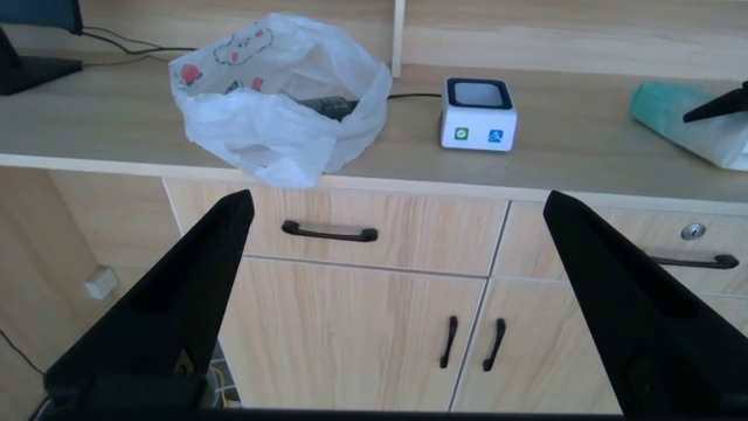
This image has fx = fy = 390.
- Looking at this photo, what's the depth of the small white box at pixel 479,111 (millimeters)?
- approx. 490 millimeters
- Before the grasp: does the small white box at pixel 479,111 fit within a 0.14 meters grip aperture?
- yes
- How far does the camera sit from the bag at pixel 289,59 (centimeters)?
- approx. 61.9 centimeters
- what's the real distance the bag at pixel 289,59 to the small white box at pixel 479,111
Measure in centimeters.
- approx. 32.4 centimeters
